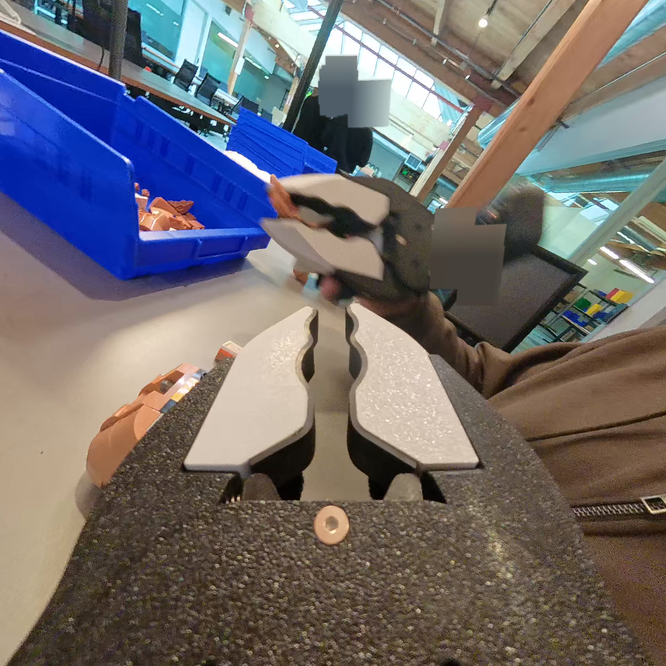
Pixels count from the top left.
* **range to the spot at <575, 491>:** 0.189 meters
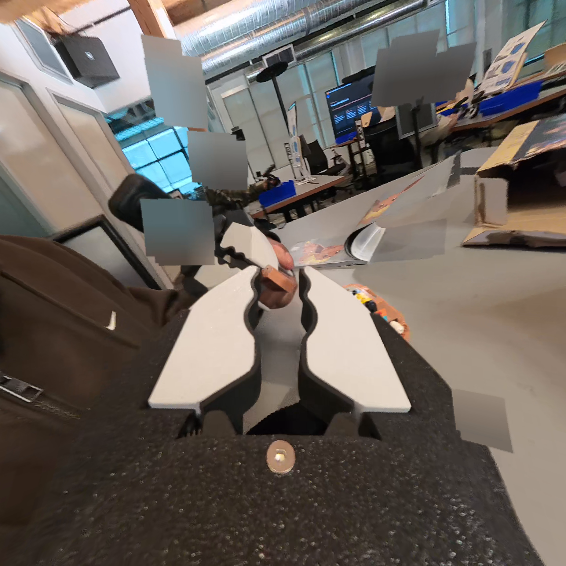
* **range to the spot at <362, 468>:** 0.048 meters
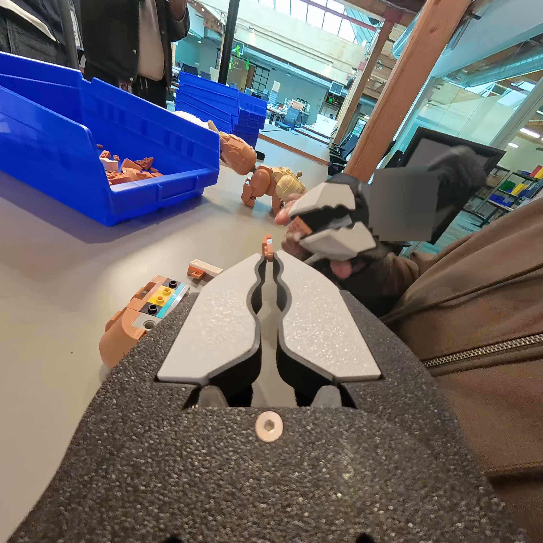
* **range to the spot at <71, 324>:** 0.166 meters
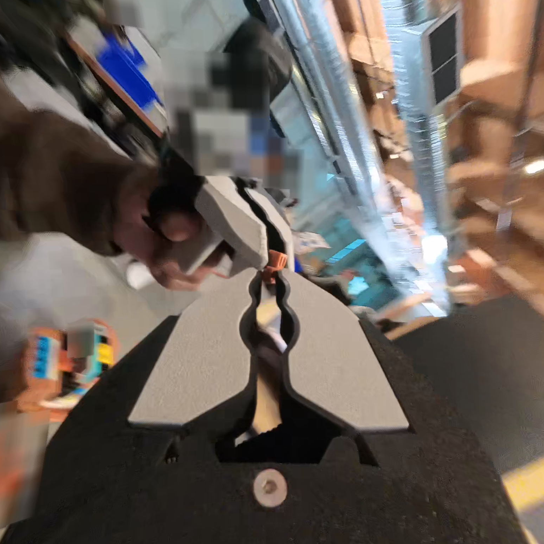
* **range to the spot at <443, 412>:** 0.066 meters
